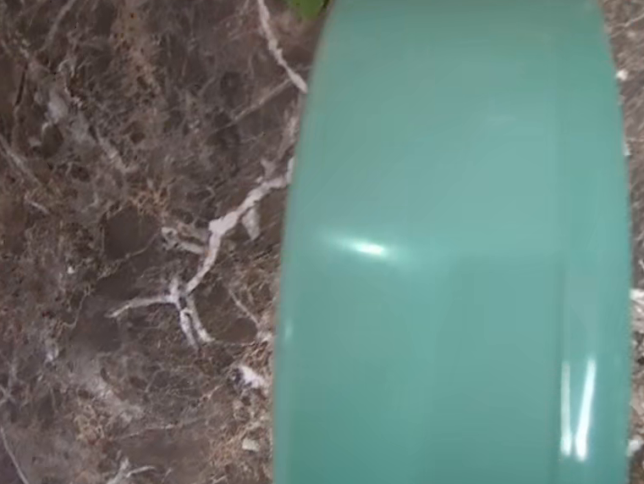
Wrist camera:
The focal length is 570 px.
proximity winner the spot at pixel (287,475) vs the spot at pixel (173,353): the spot at pixel (287,475)
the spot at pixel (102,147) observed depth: 26.6 centimetres
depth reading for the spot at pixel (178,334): 29.2 centimetres
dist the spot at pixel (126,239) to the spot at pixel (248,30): 11.6 centimetres
